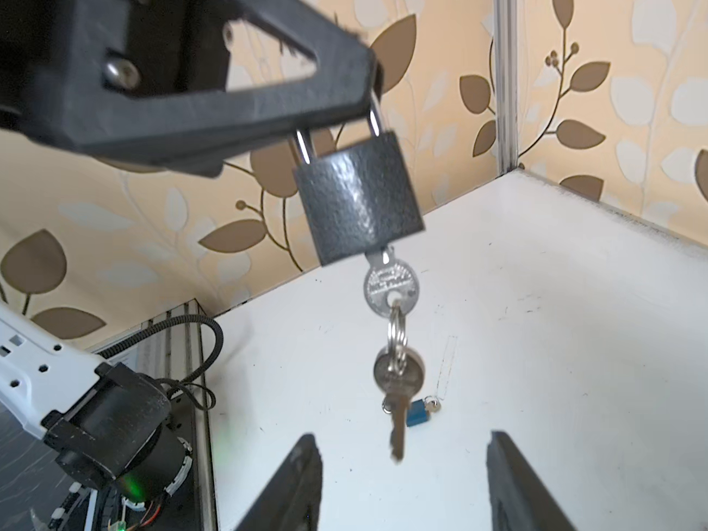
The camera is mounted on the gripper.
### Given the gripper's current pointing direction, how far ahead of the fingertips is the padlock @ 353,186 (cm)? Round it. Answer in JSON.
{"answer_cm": 3}

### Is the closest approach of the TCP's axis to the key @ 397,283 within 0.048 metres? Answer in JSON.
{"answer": true}

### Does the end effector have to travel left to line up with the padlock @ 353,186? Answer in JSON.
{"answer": true}

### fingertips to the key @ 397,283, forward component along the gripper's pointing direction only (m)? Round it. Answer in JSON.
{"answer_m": 0.04}

